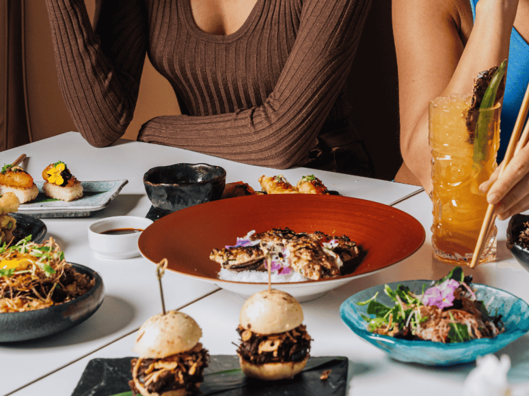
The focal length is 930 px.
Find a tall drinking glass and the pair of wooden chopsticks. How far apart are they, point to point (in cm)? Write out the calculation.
Tall drinking glass: pixel (462, 177), depth ≈ 90.0 cm
Pair of wooden chopsticks: pixel (527, 131), depth ≈ 82.6 cm
Difference in the image plane ≈ 6.1 cm
Depth difference = 90.0 - 82.6 = 7.4 cm
Total distance = sqrt(difference in the image plane^2 + depth difference^2) = sqrt(6.1^2 + 7.4^2) = 9.6 cm
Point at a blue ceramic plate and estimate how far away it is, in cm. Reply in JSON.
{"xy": [438, 349], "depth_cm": 70.2}
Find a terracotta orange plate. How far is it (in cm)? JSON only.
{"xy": [279, 212], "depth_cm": 100.2}
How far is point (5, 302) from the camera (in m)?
0.77
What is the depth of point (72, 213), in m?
1.07
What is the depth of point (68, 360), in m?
0.76
